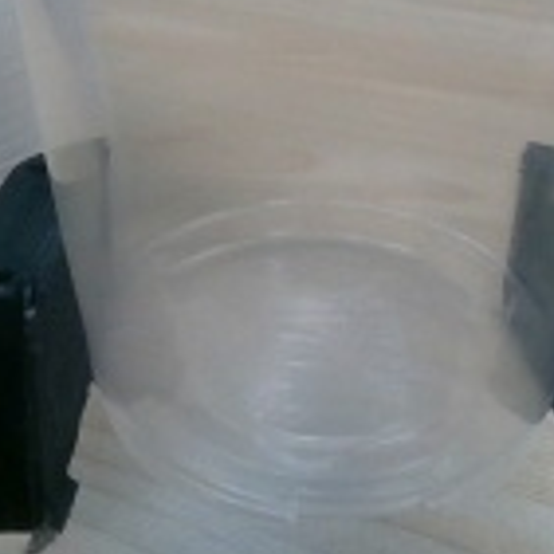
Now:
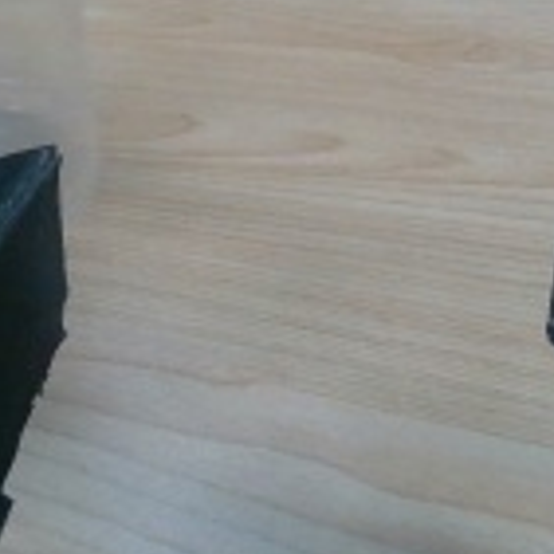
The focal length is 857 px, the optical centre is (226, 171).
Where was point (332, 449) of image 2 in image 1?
[477, 538]
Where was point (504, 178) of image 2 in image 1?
out of view
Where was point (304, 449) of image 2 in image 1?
[447, 535]
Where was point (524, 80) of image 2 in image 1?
out of view
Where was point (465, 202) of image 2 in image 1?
out of view
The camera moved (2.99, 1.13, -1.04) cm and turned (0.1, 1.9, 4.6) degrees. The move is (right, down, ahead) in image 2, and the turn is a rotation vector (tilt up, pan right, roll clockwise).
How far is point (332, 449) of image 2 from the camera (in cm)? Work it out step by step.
In image 1: (477, 538)
Lens distortion: small
With the camera's turn undone = (477, 538) rotated by (-0.1, -1.9, -4.6) degrees = (475, 516)
Parallax in x = 475 - 332 = 143 px
Pixels from centre = 475 - 226 = 249 px
Depth = (focal length * move right - pixels from centre * move ahead) / parallax = (857 * 2.99 - 249 * (-1.04)) / 143 = (2562.43 - (-258.96)) / 143 = 2821.39 / 143 = 19.7 cm
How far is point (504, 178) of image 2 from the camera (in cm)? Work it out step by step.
In image 1: out of view, so can't triangulate
Estimated depth ~ 25.4 cm
